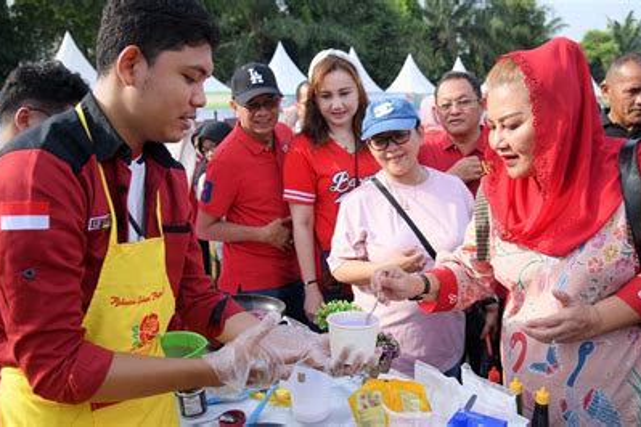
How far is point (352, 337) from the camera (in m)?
1.61
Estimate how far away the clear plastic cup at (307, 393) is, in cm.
183.6
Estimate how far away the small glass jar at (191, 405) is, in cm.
189.6
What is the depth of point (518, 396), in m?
1.74
